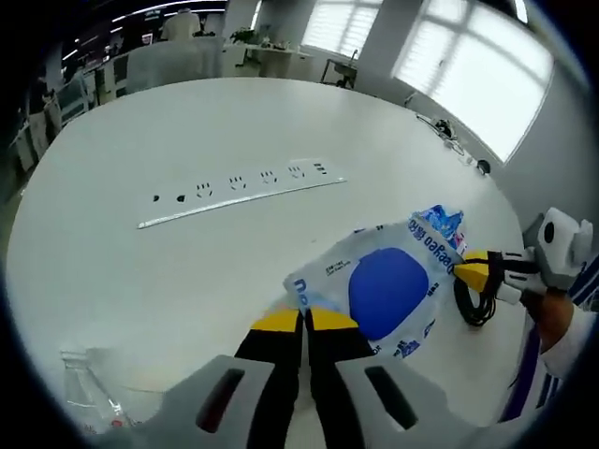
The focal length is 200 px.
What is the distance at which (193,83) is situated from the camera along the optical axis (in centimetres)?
44.5

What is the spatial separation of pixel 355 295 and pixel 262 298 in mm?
77

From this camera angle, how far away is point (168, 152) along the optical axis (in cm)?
23.1

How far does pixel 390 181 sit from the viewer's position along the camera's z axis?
336mm

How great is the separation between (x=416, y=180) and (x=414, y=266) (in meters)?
0.272

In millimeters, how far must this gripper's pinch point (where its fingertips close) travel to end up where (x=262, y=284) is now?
54

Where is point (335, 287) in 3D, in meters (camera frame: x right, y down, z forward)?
(0.023, 0.049, 0.142)

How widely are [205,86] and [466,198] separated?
2.828ft

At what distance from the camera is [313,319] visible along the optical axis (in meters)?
0.097

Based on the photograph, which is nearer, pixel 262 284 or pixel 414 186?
pixel 262 284

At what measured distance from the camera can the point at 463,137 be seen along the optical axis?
1417 mm

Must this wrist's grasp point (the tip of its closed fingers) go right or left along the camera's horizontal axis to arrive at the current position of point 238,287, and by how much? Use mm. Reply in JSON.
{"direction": "left", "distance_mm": 55}

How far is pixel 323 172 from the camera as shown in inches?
11.36

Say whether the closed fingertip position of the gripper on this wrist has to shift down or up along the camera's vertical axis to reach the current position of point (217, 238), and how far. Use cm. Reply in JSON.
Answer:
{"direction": "up", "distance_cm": 3.4}

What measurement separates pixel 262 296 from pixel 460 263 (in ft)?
0.737

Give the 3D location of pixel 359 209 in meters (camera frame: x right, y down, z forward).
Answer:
(0.075, -0.018, 0.262)

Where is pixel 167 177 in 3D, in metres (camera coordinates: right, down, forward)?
(-0.178, -0.058, 0.204)

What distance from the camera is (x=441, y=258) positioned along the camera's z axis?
0.197m

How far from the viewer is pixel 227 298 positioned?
0.149 m

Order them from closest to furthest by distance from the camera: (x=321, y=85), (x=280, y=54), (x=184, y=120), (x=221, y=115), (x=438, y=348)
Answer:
(x=438, y=348), (x=184, y=120), (x=221, y=115), (x=321, y=85), (x=280, y=54)

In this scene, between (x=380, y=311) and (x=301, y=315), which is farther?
(x=380, y=311)

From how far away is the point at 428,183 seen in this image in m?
0.393

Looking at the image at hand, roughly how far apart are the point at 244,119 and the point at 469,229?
54.9cm

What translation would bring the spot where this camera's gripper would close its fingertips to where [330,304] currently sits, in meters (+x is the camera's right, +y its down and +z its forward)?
(0.021, 0.007, 0.006)

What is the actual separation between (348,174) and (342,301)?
221 millimetres

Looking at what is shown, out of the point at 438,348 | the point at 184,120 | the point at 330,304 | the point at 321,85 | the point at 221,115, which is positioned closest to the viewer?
the point at 330,304
